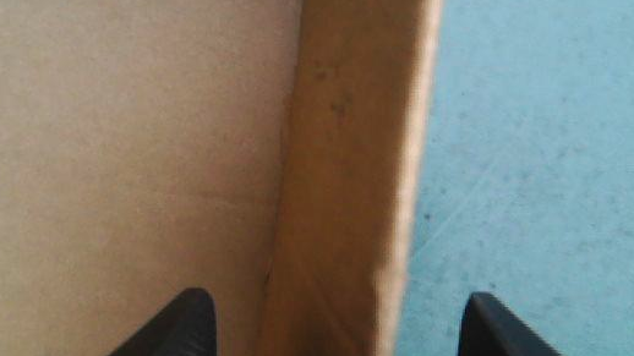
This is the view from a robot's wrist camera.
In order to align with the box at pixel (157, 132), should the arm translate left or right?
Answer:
From what I can see, left.
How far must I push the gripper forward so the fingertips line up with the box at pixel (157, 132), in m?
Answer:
Roughly 0.067 m ahead of the tips.
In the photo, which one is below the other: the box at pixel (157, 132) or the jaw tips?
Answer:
In the photo, the jaw tips are below the box at pixel (157, 132).
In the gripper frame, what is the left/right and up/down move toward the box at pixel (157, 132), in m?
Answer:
It's 0.053 m to the left and 0.022 m up.
